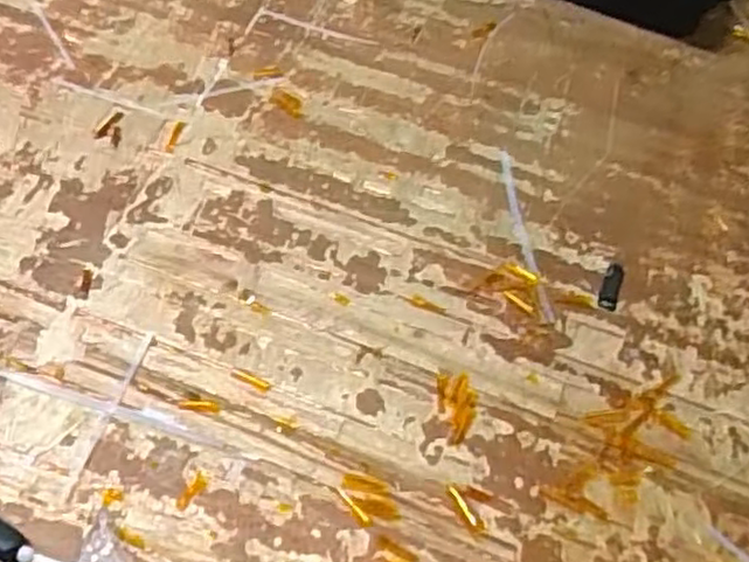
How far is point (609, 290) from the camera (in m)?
0.527
